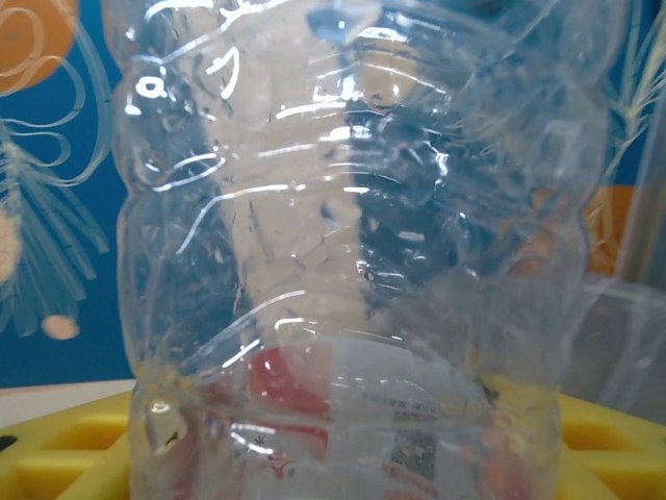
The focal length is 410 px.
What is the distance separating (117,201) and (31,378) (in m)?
0.294

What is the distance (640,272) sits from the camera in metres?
0.383

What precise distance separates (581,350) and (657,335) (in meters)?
0.049

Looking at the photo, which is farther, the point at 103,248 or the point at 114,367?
the point at 114,367

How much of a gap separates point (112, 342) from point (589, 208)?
0.521 m

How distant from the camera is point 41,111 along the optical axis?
1.137ft

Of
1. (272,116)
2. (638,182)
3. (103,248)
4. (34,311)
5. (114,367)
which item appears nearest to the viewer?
(272,116)

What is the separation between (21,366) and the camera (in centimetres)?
49.6

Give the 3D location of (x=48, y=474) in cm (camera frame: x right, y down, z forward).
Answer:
(-4.1, 3.2, 5.9)

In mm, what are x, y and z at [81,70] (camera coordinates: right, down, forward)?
(-203, -146, 329)

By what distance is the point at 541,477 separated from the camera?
62 millimetres

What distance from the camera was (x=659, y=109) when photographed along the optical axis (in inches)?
12.95

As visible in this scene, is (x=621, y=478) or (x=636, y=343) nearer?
(x=621, y=478)

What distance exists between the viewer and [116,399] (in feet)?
0.252

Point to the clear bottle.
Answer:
(343, 260)

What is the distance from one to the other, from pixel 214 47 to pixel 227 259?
95mm

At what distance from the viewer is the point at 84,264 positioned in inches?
16.53

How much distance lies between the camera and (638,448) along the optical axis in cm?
6.2
